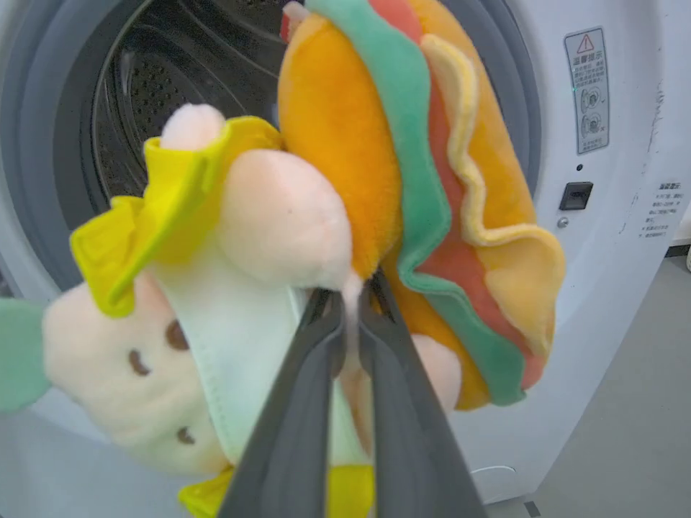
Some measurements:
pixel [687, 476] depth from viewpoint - 52.1 cm
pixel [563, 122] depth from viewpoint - 22.8 cm
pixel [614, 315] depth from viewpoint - 30.9 cm
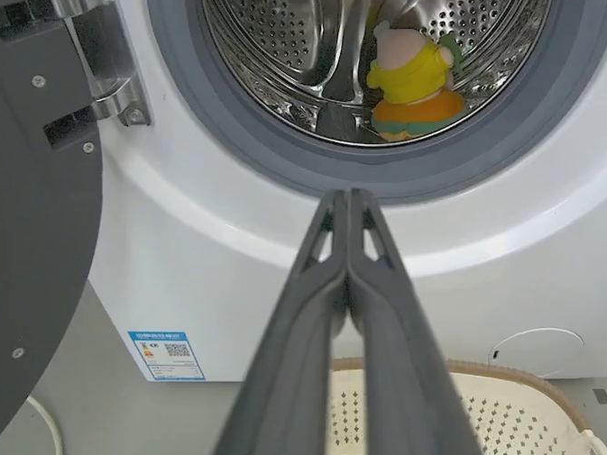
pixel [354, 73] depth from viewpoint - 69.7 cm
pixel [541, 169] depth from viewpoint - 37.0 cm
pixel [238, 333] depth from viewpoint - 54.1 cm
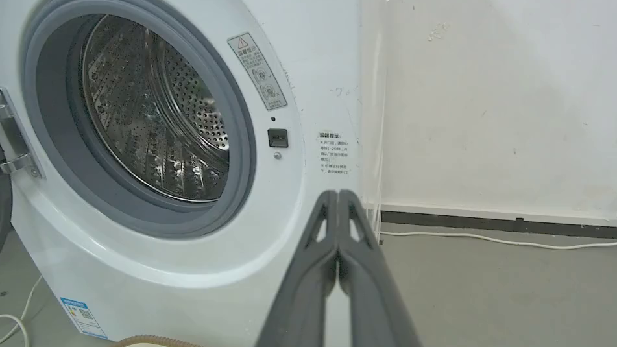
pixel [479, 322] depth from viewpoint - 64.6 cm
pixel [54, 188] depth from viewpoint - 51.9 cm
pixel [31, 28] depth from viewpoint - 39.6 cm
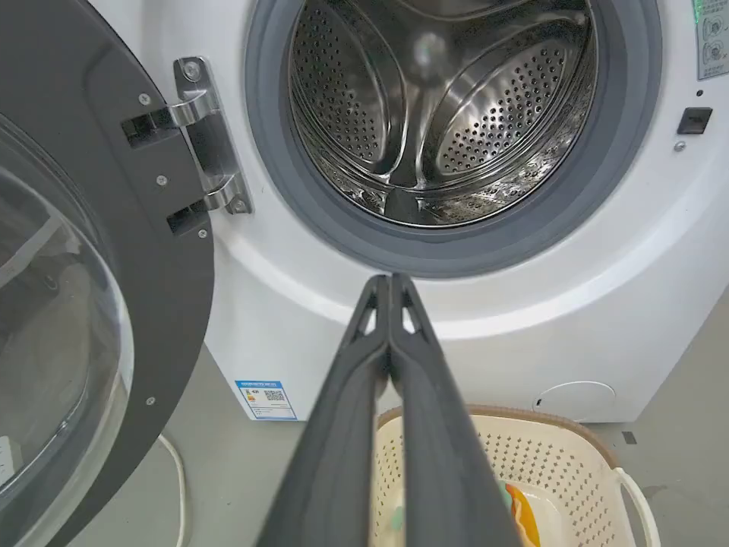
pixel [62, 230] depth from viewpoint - 25.1 cm
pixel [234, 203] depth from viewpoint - 37.6 cm
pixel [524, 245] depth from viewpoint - 37.0 cm
